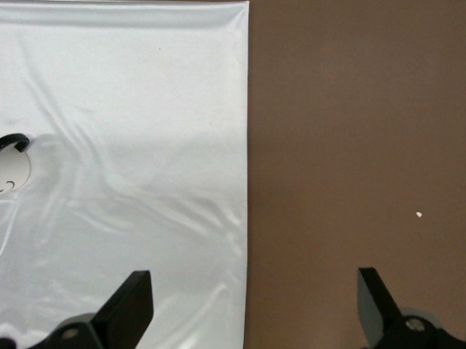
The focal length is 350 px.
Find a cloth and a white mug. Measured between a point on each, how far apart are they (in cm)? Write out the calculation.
Cloth: at (125, 91), depth: about 59.2 cm
White mug: at (9, 163), depth: about 55.5 cm
Offset in the image plane: about 21.1 cm
Depth offset = 59.2 - 55.5 = 3.7 cm
Straight-line distance = sqrt(offset in the image plane^2 + depth offset^2) = sqrt(21.1^2 + 3.7^2) = 21.4 cm
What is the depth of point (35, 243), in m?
0.626
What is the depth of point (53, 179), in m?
0.610
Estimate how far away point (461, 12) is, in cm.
57.3
